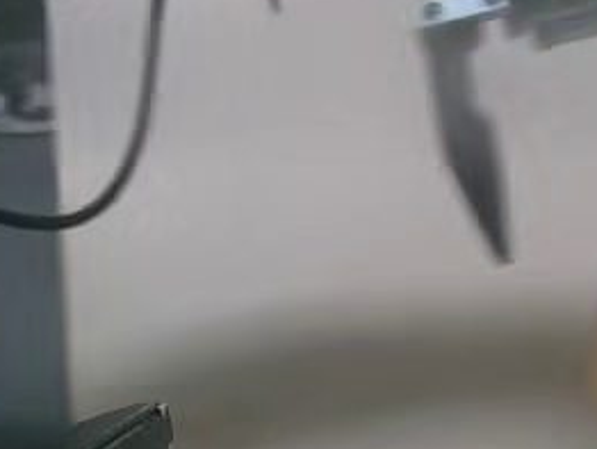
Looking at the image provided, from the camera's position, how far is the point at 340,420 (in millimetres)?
396

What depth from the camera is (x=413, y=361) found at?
0.416 meters

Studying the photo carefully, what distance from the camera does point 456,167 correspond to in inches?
11.87

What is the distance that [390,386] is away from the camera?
0.407m

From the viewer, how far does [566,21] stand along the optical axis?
0.918 feet

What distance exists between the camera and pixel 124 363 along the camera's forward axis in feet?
1.389

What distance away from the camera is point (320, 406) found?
0.401 meters

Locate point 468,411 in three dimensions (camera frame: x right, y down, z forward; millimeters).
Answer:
(77, 84, 395)

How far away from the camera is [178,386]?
16.24 inches

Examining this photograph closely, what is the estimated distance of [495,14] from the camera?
0.919 ft
